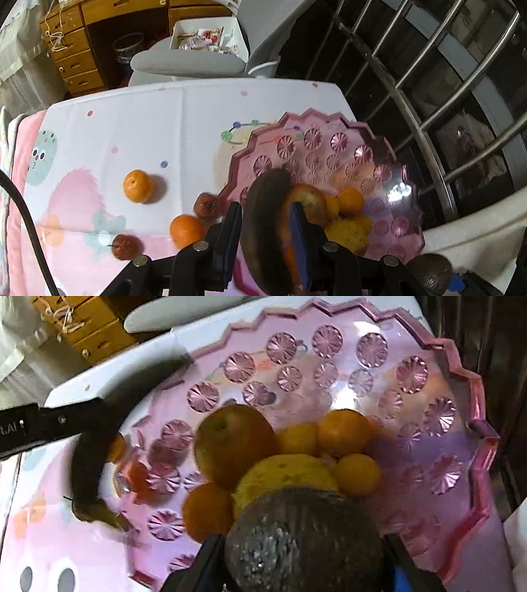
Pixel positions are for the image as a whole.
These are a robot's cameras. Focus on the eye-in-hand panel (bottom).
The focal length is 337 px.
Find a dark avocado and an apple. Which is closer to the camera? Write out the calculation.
Dark avocado: at (304, 563), depth ≈ 9.5 cm
Apple: at (236, 445), depth ≈ 23.9 cm
Compare the depths: 9.5 < 23.9
Closer: dark avocado
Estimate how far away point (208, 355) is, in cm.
29.6
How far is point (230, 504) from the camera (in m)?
0.226
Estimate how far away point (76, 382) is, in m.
0.507
